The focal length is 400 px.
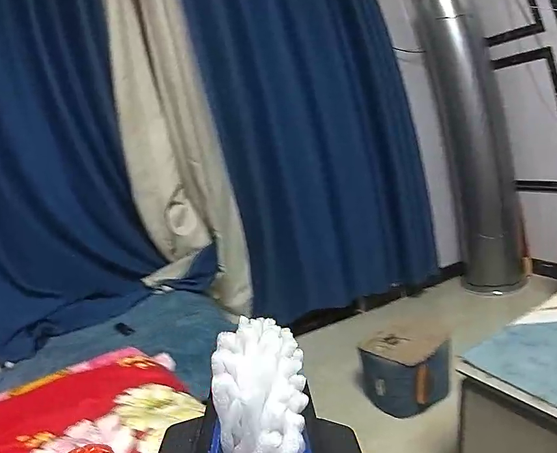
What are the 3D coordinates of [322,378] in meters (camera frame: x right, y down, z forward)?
(0.189, 0.634, 1.593)

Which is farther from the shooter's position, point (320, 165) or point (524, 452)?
point (320, 165)

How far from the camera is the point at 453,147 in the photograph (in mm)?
2132

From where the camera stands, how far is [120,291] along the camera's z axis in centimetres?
166.4

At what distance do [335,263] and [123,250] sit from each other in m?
1.050

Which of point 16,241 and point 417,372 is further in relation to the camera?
point 16,241

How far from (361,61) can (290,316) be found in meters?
1.433

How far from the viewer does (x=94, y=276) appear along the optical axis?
5.412ft

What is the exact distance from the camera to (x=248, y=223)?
1933mm

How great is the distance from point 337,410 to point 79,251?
4.223ft

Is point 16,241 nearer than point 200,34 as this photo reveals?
Yes

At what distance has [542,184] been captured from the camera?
1944 mm

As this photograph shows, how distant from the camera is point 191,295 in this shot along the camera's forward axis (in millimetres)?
1463

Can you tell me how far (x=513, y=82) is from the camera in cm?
192.6

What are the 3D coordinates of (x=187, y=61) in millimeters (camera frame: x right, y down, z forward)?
(-407, -779, 1717)

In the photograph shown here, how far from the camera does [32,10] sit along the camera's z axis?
1.438m

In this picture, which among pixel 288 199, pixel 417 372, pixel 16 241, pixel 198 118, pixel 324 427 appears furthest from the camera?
pixel 288 199

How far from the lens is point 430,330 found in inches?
51.93

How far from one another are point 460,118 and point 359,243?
0.916m

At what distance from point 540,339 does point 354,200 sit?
1412 millimetres

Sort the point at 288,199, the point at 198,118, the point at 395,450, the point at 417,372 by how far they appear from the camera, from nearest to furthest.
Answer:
the point at 395,450 < the point at 417,372 < the point at 198,118 < the point at 288,199

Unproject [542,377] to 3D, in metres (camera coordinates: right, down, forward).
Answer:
(0.509, 0.260, 0.599)

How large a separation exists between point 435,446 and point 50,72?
82.68 inches
